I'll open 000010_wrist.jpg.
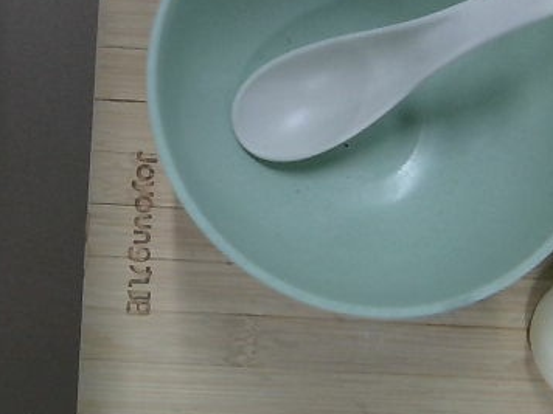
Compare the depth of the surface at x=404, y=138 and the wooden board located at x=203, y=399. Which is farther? The wooden board located at x=203, y=399 is further away.
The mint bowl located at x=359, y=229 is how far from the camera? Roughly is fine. I'd estimate 25 cm.
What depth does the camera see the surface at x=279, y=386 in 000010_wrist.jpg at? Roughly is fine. Somewhere near 32 cm.
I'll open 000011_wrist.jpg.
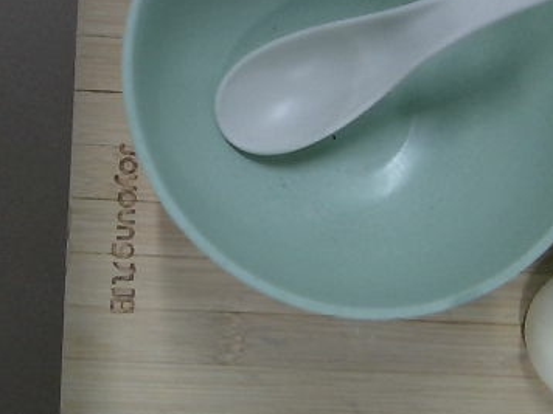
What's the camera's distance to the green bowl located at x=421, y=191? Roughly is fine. About 25 cm.
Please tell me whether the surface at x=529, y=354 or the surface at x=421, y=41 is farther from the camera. The surface at x=529, y=354.
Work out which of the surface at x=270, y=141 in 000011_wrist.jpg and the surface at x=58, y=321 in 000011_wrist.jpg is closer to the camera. The surface at x=270, y=141 in 000011_wrist.jpg is the nearer one.
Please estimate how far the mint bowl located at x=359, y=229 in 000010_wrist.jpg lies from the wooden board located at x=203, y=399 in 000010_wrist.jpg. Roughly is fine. Around 12 cm.
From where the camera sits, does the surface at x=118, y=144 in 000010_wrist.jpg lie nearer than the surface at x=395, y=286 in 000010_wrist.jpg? no
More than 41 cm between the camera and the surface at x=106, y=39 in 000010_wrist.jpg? no
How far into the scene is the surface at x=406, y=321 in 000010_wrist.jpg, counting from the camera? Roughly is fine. The camera is 33 cm from the surface at x=406, y=321 in 000010_wrist.jpg.
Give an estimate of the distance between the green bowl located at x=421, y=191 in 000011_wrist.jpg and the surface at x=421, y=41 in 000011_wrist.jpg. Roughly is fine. They're about 6 cm apart.
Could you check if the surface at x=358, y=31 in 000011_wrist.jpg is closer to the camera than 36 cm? yes
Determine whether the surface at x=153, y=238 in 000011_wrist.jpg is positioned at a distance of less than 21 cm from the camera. no
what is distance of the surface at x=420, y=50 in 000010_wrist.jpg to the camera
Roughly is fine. Looks like 23 cm.
